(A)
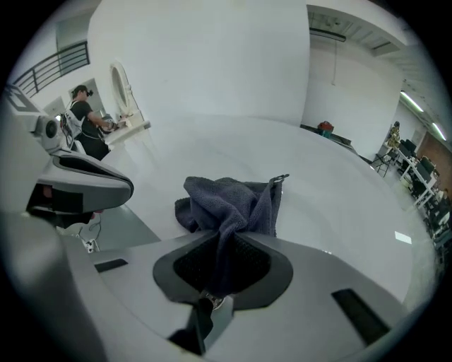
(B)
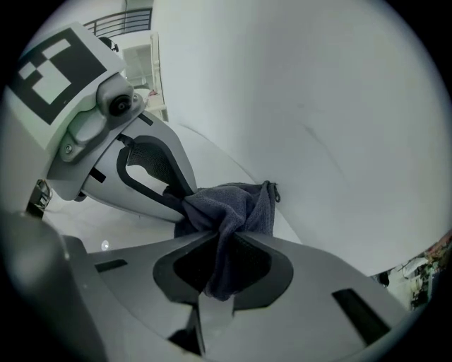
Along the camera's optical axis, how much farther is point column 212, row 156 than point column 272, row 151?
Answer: ~108 mm
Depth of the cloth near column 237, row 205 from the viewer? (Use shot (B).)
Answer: ~111 mm
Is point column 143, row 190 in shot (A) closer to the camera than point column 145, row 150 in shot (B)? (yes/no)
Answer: No
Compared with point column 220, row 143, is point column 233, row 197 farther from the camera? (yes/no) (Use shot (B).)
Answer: No
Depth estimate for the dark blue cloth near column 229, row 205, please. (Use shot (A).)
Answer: ~108 mm
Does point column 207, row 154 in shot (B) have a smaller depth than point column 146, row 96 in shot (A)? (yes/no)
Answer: Yes
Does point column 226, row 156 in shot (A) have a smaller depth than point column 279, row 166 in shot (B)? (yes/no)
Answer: No
